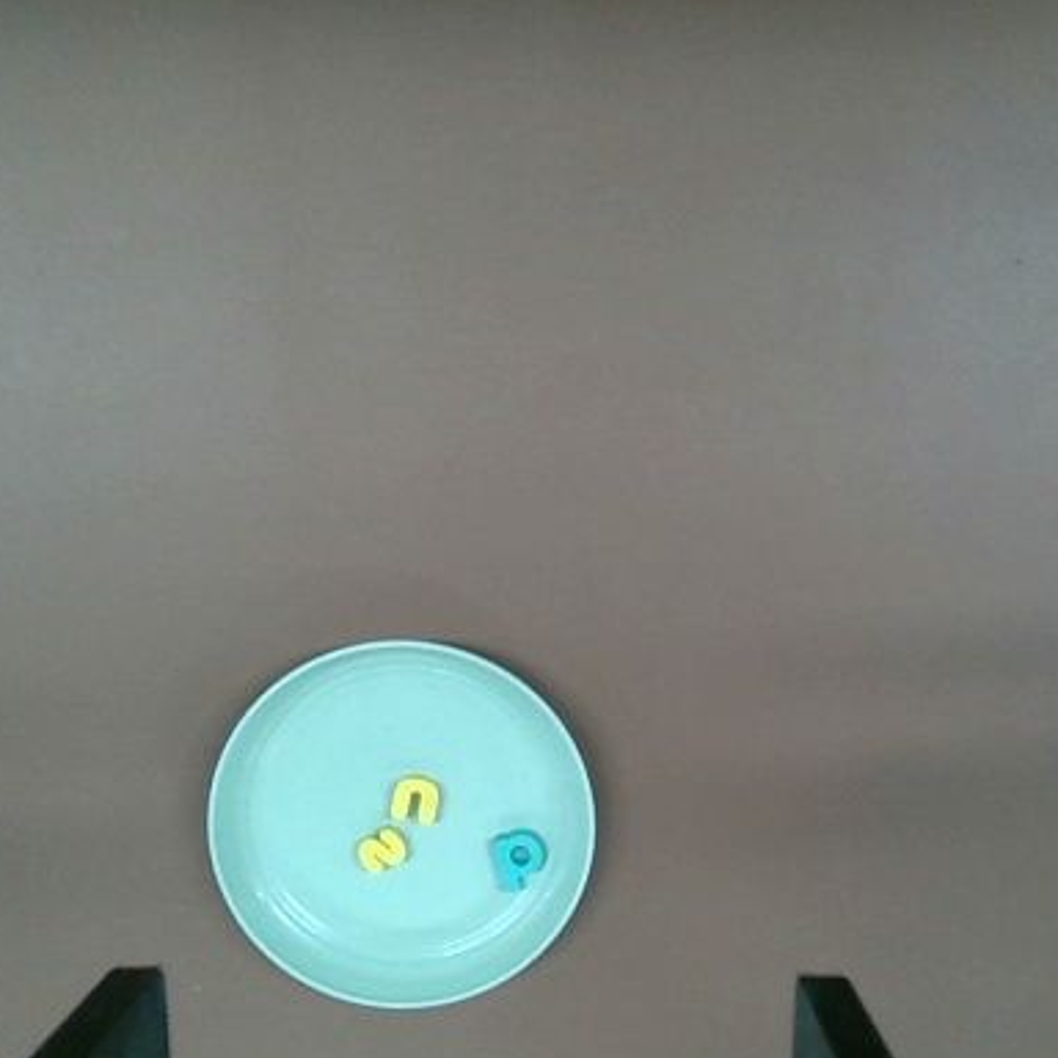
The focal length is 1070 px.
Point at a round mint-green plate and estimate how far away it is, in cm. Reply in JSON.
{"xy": [392, 896], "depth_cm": 57.2}
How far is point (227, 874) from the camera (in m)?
0.547
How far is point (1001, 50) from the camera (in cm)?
52.3
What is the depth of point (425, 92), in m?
0.517
